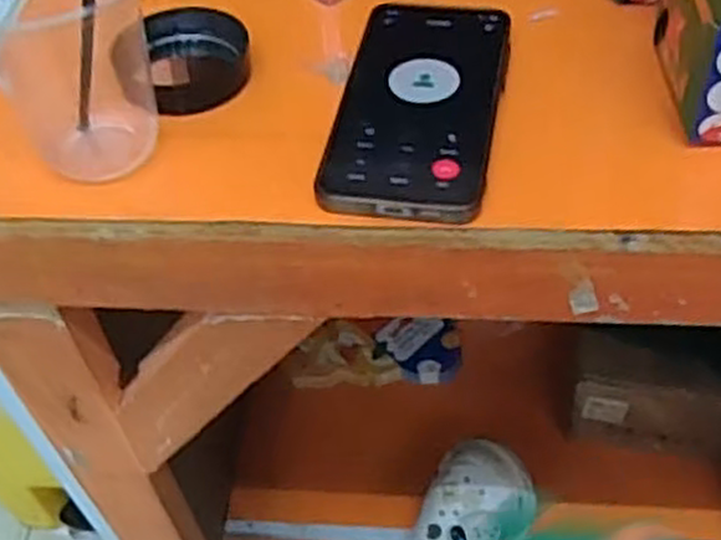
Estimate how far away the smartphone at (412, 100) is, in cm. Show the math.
Opposite edges: (433, 6), (394, 219)
Actual span across the view ≈ 11.2 cm
Apparent span = √((433 - 394)² + (219 - 6)²) = 217 px
Focal length ≈ 870 px
Distance from the camera = focal length · actual span / apparent span = 870 · 11.2 / 217 = 44.9 cm
